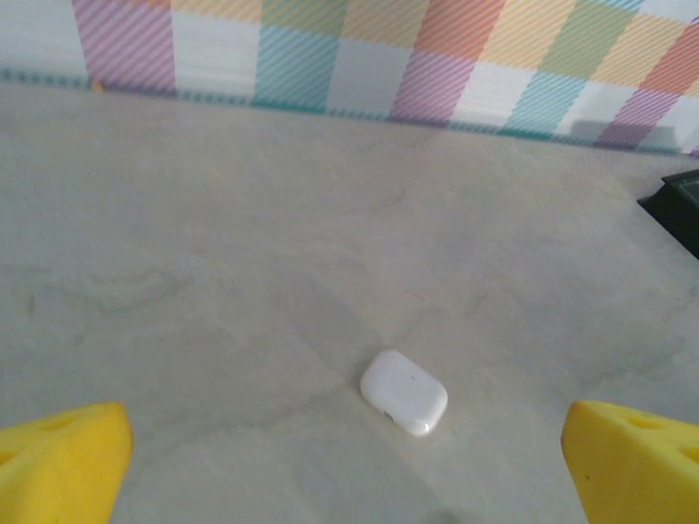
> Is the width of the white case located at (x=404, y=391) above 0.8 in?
Yes.
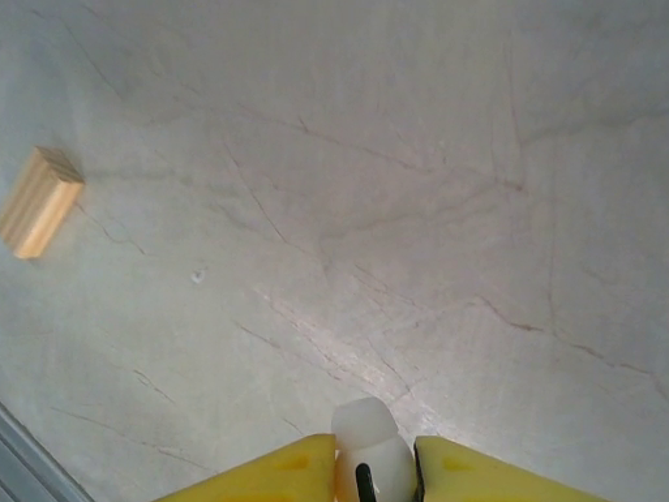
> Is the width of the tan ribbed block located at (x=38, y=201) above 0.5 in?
Yes.
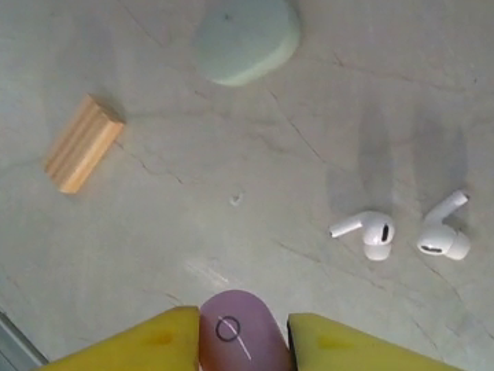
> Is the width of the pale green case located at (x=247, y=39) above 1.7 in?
Yes.
